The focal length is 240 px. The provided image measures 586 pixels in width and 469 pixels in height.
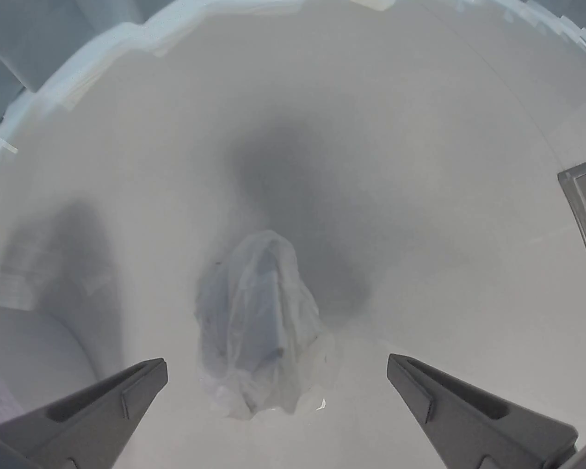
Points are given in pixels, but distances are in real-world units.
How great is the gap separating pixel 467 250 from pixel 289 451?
184 mm

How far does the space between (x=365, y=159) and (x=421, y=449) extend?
0.211 meters

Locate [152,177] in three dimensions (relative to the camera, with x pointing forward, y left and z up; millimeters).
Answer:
(190, 123, 52)

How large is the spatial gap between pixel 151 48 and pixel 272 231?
1.076ft

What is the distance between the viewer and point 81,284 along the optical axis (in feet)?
0.559

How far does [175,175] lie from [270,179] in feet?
0.276

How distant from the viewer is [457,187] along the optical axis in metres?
0.162

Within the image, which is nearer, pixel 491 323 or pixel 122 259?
pixel 491 323

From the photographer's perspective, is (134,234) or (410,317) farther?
(134,234)

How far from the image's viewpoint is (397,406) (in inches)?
4.89

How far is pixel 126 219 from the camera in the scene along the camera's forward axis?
18.2cm

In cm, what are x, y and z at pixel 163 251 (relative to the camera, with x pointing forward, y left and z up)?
(17.1, 10.0, -1.2)

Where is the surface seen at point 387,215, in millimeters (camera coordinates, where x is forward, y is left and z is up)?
(160, -66, 14)

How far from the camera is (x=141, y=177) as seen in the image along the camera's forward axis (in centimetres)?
19.1

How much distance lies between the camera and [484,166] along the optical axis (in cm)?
16.5

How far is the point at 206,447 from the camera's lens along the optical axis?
0.128 metres

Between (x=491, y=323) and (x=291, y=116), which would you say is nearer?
(x=491, y=323)

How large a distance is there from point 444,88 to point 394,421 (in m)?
0.283

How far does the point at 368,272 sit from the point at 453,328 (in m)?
0.071

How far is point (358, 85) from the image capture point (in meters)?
0.195

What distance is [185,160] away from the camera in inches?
7.48
